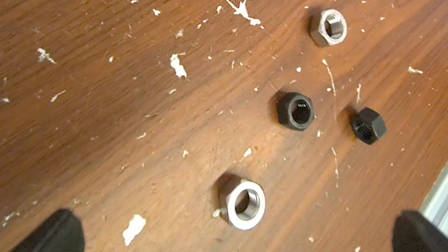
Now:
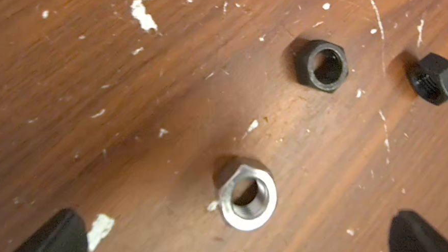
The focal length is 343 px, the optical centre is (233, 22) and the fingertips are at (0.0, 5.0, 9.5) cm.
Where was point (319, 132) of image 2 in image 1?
[291, 160]
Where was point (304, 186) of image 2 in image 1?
[280, 201]
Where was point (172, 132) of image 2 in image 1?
[192, 154]
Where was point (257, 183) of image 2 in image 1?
[250, 195]
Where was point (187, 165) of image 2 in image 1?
[201, 179]
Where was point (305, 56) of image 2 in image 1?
[286, 103]
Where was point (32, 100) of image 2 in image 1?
[95, 122]
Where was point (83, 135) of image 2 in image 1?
[129, 151]
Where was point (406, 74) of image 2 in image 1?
[349, 121]
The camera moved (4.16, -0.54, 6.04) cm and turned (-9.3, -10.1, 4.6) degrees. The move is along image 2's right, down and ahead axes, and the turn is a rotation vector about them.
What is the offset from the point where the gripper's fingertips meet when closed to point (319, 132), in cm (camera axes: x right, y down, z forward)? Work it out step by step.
Same point in image 1: (291, 160)
Lens distortion: small
Corrected for the turn = (291, 160) rotated by (9.3, 10.1, -4.6) degrees = (360, 96)
Disparity in x = 360 - 319 = 41 px
Pixels from centre = 360 - 233 = 127 px
Depth = (focal length * move right - pixels from centre * move ahead) / disparity = (343 * 4.16 - 127 * 6.04) / 41 = (1426.88 - 767.08) / 41 = 659.8 / 41 = 16.1 cm
Right of the camera ≈ 4.0 cm
Down from the camera ≈ 4.8 cm
Offset = (right, down, depth) - fingertips = (4.0, 4.8, 16.1) - (0.0, 5.0, 9.5) = (4.0, -0.2, 6.6) cm
Is that point where the fingertips would close? no
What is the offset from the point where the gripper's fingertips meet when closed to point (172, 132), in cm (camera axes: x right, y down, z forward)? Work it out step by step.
Same point in image 1: (192, 154)
Lens distortion: small
Corrected for the turn = (192, 154) rotated by (9.3, 10.1, -4.6) degrees = (261, 93)
Disparity in x = 261 - 172 = 89 px
Pixels from centre = 261 - 233 = 28 px
Depth = (focal length * move right - pixels from centre * move ahead) / disparity = (343 * 4.16 - 28 * 6.04) / 89 = (1426.88 - 169.12) / 89 = 1257.76 / 89 = 14.1 cm
Right of the camera ≈ -2.5 cm
Down from the camera ≈ 4.2 cm
Offset = (right, down, depth) - fingertips = (-2.5, 4.2, 14.1) - (0.0, 5.0, 9.5) = (-2.5, -0.8, 4.6) cm
Is that point where the fingertips would close? no
